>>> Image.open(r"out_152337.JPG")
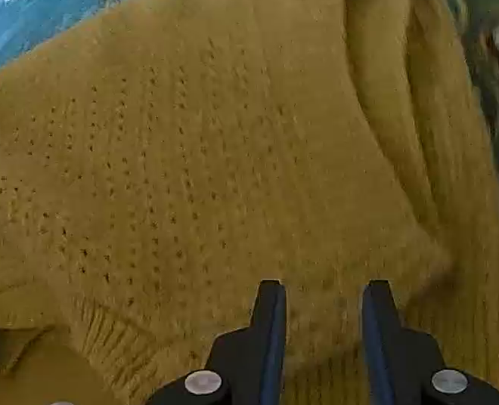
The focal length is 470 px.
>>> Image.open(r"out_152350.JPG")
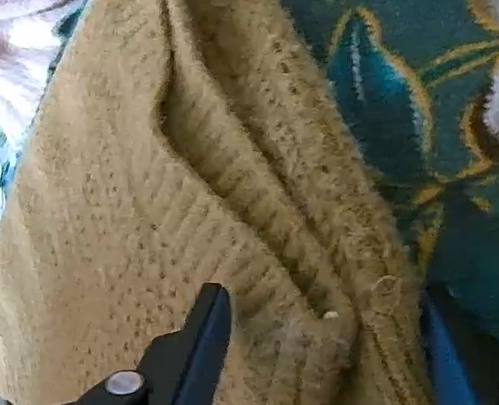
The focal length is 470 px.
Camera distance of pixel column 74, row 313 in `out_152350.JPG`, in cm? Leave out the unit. 19.3
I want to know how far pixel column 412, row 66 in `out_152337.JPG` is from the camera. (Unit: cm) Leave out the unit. 19.2
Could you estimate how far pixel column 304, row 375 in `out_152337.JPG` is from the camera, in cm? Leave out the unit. 18.1
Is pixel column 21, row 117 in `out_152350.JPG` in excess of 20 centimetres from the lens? yes
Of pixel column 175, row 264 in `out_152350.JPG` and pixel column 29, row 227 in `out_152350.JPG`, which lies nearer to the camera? pixel column 175, row 264 in `out_152350.JPG`
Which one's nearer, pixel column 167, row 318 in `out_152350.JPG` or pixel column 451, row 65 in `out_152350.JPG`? pixel column 451, row 65 in `out_152350.JPG`
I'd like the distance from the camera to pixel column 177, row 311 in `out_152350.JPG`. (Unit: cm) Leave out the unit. 14.7
